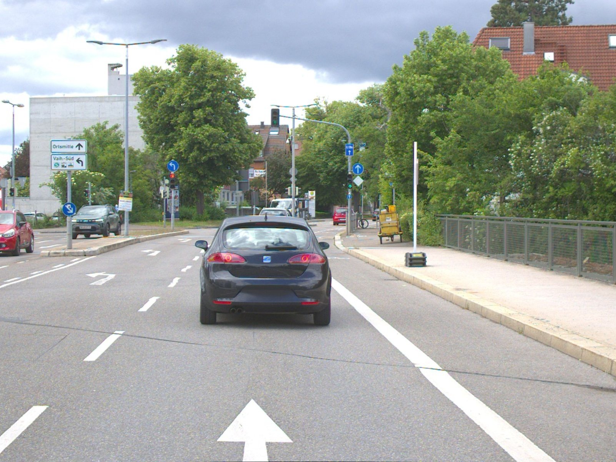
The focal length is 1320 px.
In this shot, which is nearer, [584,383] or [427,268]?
[584,383]

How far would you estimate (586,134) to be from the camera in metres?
40.4

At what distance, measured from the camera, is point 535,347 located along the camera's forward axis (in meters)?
15.0

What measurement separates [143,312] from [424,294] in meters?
6.73

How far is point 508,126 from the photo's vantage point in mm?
42430

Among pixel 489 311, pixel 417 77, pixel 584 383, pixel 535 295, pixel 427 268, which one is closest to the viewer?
pixel 584 383

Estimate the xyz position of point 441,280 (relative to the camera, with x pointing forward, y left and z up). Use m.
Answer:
(25.34, -2.57, -0.95)

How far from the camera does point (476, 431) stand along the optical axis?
30.4 feet

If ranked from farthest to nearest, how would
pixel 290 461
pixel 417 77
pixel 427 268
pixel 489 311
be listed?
pixel 417 77
pixel 427 268
pixel 489 311
pixel 290 461

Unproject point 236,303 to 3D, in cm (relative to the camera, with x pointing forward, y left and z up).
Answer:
(1630, 88, -89)

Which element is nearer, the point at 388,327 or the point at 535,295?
the point at 388,327

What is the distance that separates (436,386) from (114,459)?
4.27 metres

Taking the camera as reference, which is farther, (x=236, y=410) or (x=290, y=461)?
(x=236, y=410)

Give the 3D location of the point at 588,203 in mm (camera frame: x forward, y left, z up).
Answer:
(42235, -8953, 860)

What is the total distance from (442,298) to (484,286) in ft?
4.46

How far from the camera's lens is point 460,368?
42.5ft

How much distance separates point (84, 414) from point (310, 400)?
74.9 inches

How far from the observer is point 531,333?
16546 millimetres

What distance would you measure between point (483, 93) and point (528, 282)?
20.1m

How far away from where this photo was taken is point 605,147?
131 ft

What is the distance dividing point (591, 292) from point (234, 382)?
11.4 metres

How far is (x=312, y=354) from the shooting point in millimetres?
14038

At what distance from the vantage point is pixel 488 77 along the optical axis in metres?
49.0
